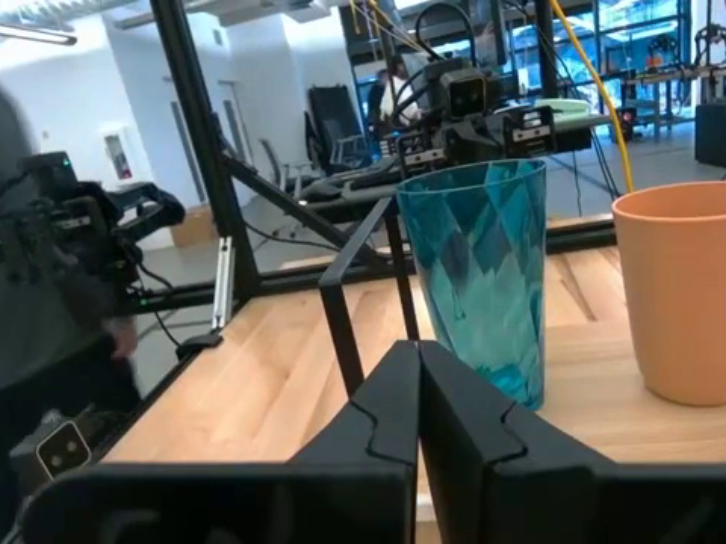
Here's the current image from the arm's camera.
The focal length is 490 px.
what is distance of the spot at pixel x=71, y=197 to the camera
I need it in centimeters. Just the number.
76.8
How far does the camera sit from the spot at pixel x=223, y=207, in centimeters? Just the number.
76.1
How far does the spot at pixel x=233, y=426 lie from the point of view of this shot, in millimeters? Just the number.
454
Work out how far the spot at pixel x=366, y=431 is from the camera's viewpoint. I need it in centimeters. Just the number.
6.5
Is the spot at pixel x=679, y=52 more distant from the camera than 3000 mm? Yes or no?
Yes
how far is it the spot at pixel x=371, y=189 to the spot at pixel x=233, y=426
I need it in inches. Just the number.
33.3
